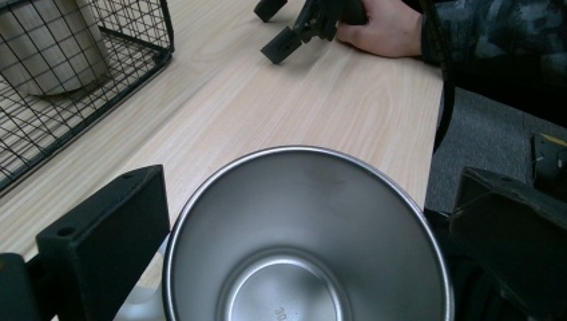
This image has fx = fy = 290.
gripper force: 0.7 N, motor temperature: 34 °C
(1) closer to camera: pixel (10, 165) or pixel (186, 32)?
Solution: Pixel (10, 165)
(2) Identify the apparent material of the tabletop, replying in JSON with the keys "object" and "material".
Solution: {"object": "tabletop", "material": "wood or wood-look laminate"}
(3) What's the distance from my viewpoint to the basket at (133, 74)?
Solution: Approximately 29.5 centimetres
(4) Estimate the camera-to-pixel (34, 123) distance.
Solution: Approximately 24.6 centimetres
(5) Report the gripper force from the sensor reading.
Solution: The gripper force is 0.7 N.
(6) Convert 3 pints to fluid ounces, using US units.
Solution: Three US pints is 48 US fluid ounces.
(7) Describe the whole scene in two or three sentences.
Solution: A shiny silver cup sits between two black gripper fingers in the foreground, with its open top facing the camera. Behind it is a pale wood-grain table with a black wire basket on the left. At the top, a person's hand is next to a black device, and a grey floor shows on the right.
